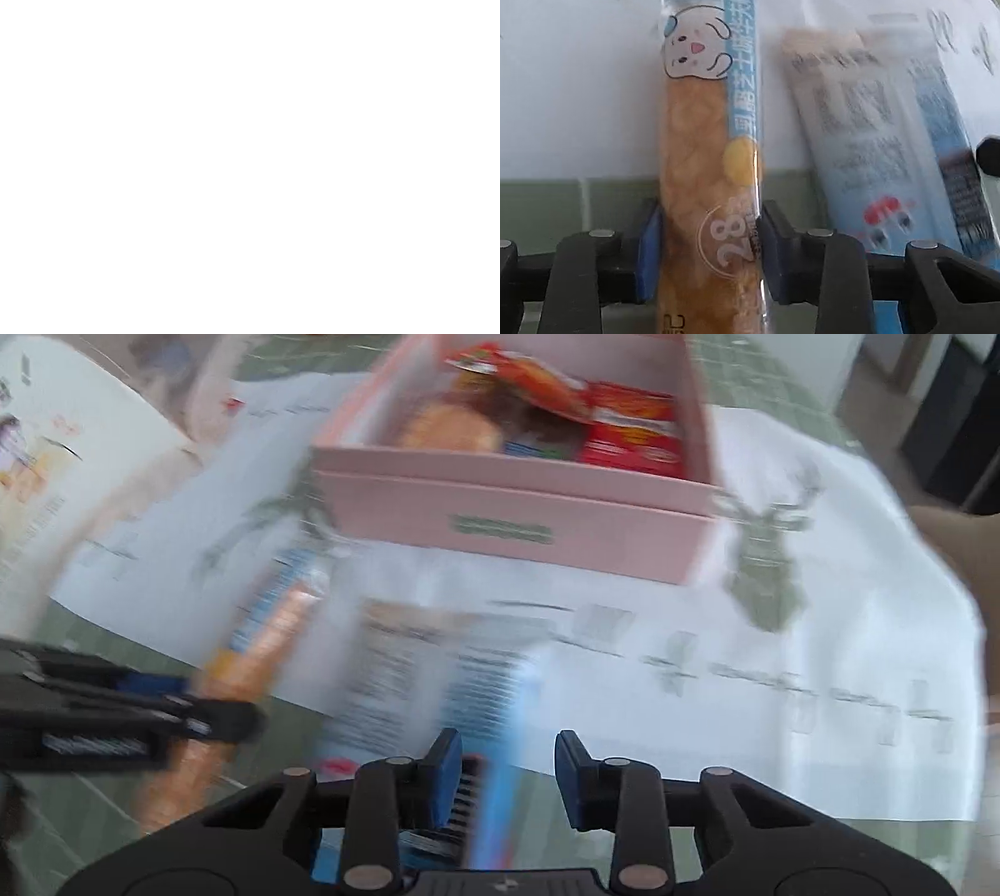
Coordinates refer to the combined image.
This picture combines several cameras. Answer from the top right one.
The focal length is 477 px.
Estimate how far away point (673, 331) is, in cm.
12.6
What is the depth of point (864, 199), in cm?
17.7
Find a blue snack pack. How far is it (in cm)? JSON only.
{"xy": [888, 137], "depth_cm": 18.6}
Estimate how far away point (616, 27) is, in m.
0.195
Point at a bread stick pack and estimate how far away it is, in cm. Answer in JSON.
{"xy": [711, 124], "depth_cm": 14.4}
